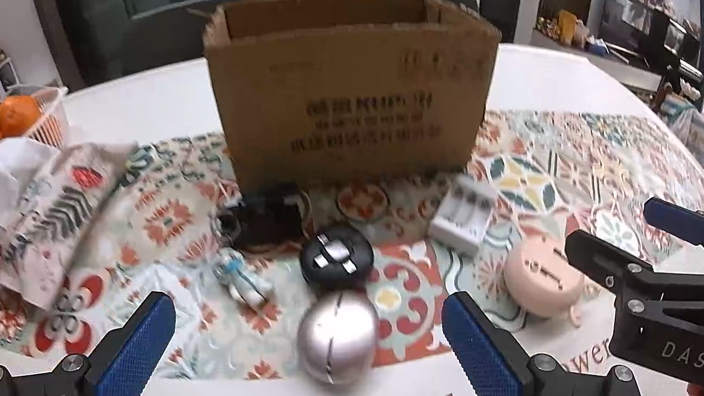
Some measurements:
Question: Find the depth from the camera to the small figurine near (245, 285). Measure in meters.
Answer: Maybe 0.223 meters.

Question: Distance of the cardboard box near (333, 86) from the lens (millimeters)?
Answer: 227 millimeters, roughly.

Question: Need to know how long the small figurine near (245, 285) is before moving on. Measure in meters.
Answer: Maybe 0.047 meters.

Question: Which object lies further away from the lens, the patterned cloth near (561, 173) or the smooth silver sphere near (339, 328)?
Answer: Looks like the patterned cloth.

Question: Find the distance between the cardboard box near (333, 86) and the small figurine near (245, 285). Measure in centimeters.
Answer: About 15.6 centimeters, straight-line.

